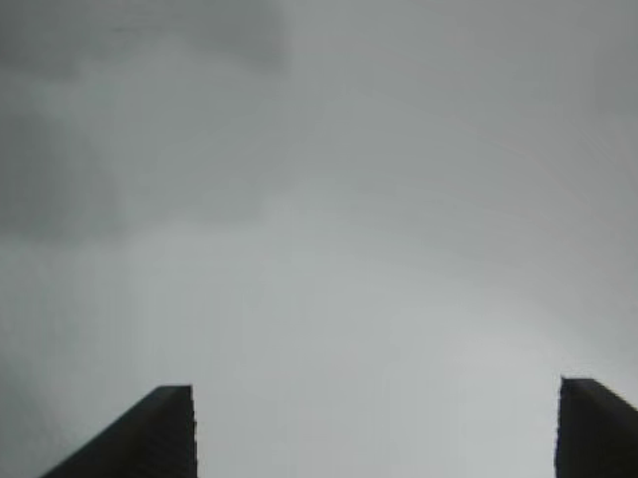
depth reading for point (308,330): 275 millimeters.
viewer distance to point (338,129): 274 millimeters.
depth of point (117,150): 261 millimeters.
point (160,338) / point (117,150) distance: 73 millimeters.
